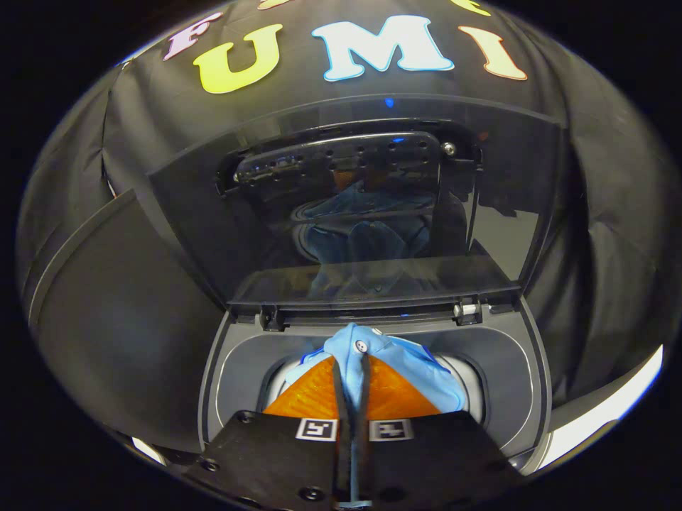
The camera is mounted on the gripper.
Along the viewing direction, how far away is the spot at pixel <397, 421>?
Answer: Its depth is about 59 millimetres.
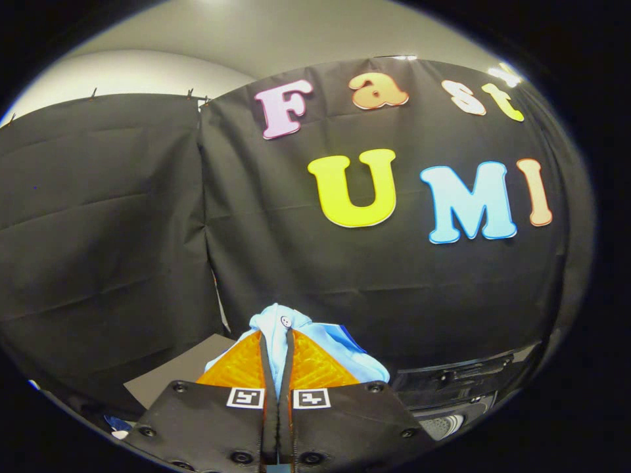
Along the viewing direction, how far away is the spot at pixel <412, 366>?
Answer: Its depth is about 728 millimetres.
